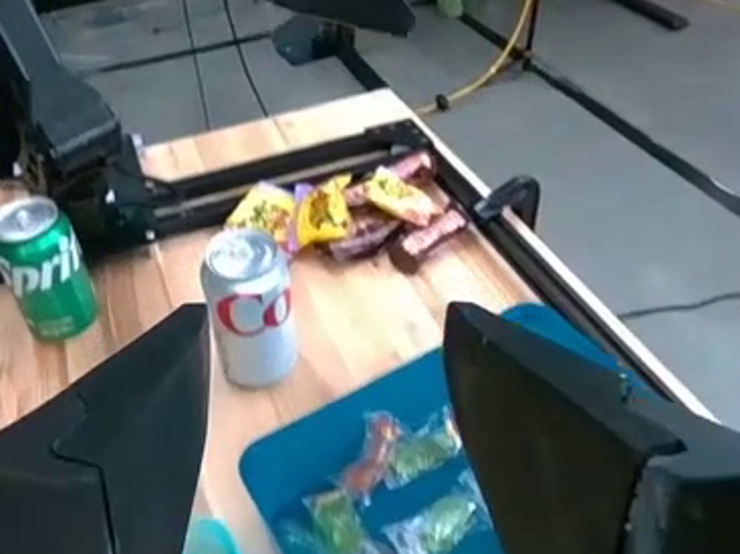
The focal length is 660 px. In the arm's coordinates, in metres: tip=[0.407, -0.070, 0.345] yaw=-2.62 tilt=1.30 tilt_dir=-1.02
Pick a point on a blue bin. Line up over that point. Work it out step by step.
Blue bin: pixel (412, 492)
Where the gripper would land: below the image
Offset right in the image ≈ 0.051 m
Offset up in the image ≈ 0.168 m
Image right, in the arm's axes = (cos(yaw), sin(yaw)) = (cos(-2.62), sin(-2.62)) = (-0.867, -0.498)
Image up, in the arm's axes = (-sin(yaw), cos(yaw)) = (0.498, -0.867)
Move = offset right · image right + offset up · image up = 0.051 · (-0.867, -0.498) + 0.168 · (0.498, -0.867) = (0.039, -0.171) m
Goal = tip + move = (0.407, -0.070) + (0.039, -0.171) = (0.446, -0.241) m
Distance to move = √(0.039² + (-0.171)²) = 0.175 m
Lined up already (within 0.02 m)? 0.175 ≥ 0.02, so no
